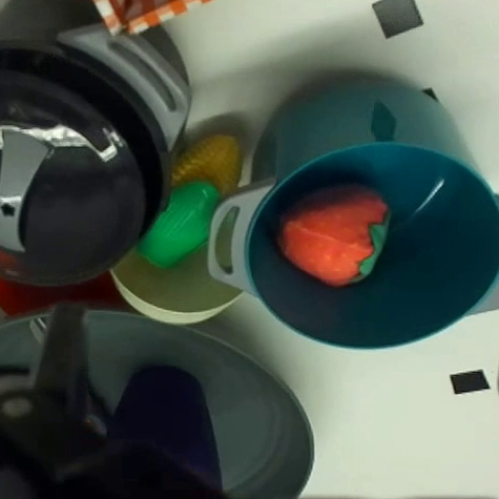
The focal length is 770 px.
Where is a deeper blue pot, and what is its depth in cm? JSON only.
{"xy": [365, 132], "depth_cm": 32.5}
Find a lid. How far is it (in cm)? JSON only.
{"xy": [19, 167], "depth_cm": 31.4}
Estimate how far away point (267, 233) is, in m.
0.398
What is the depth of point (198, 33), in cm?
38.0
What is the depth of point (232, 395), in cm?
49.8
